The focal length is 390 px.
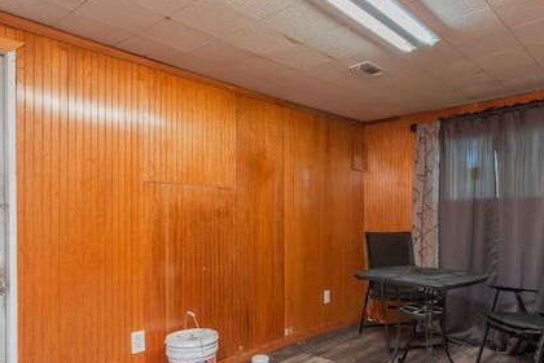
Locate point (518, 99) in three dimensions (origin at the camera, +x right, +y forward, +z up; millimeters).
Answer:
(2292, 3417, 764)

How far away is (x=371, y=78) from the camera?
10.2ft

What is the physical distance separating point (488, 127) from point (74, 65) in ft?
11.1

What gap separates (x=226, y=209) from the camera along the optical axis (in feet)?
10.6

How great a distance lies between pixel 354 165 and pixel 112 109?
270 centimetres

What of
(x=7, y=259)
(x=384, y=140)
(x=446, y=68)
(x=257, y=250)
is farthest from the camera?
(x=384, y=140)

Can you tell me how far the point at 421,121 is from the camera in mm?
4122

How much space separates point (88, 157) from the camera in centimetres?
256

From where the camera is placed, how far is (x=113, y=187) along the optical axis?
8.65ft

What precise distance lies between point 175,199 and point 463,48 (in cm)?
224

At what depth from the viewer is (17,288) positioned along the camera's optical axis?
7.32 ft

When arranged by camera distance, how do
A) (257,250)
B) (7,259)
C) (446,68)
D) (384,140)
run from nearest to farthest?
(7,259), (446,68), (257,250), (384,140)

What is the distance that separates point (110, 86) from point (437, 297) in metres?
2.98

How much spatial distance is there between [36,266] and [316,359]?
7.10ft

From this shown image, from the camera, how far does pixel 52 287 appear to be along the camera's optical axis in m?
2.34

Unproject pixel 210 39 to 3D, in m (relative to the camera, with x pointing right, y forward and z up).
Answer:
(-0.36, 2.52, 0.86)

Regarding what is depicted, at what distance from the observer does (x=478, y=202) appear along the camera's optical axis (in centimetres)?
351

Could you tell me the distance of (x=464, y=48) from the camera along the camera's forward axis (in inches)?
98.4

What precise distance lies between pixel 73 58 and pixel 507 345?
3.97 m

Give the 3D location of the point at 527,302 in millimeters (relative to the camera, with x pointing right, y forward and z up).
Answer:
(2248, 3059, -1057)

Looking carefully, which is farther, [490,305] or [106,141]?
[490,305]

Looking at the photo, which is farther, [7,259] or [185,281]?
[185,281]
